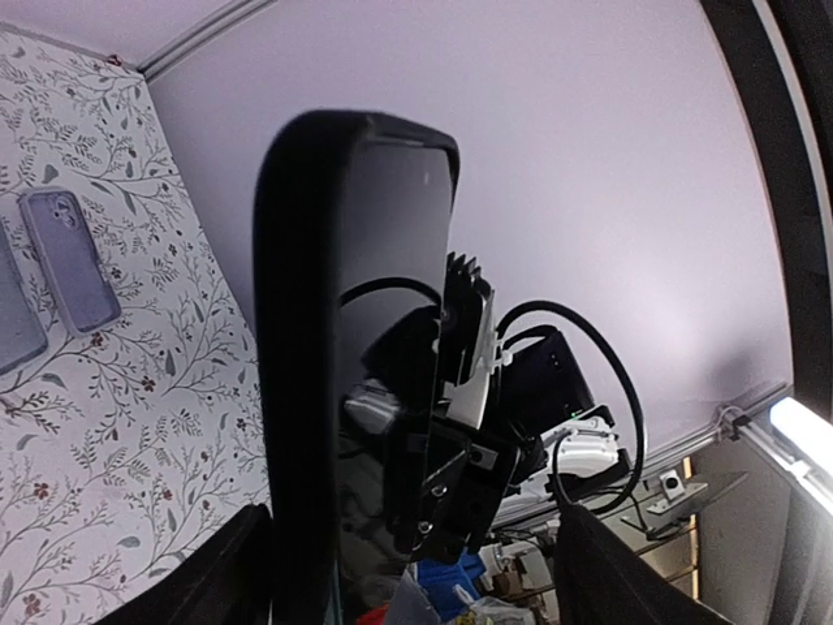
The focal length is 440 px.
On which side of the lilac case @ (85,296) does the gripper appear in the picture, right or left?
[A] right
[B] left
[A]
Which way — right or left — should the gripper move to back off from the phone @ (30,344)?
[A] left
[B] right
[B]
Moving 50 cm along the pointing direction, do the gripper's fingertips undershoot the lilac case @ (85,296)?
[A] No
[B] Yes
[A]
